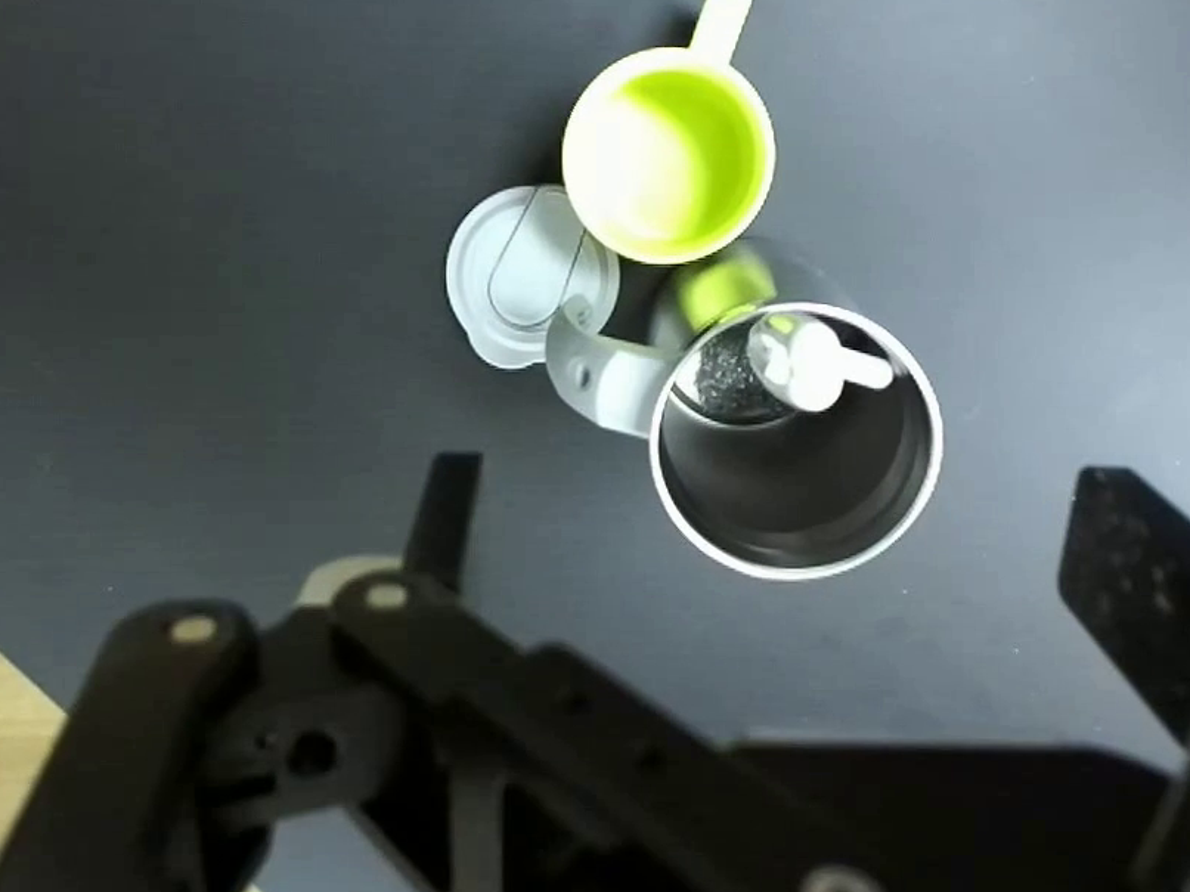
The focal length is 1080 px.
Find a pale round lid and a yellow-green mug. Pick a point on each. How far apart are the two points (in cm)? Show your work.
Pale round lid: pixel (527, 275), depth ≈ 53.5 cm
Yellow-green mug: pixel (668, 155), depth ≈ 51.7 cm
Offset in the image plane ≈ 8.8 cm
Depth offset = 53.5 − 51.7 = 1.8 cm
Distance = √(offset in the image plane² + depth offset²) = √(8.8² + 1.8²) = 9.0 cm
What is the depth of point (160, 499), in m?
0.585
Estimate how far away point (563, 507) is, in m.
0.567
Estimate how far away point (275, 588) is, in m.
0.590
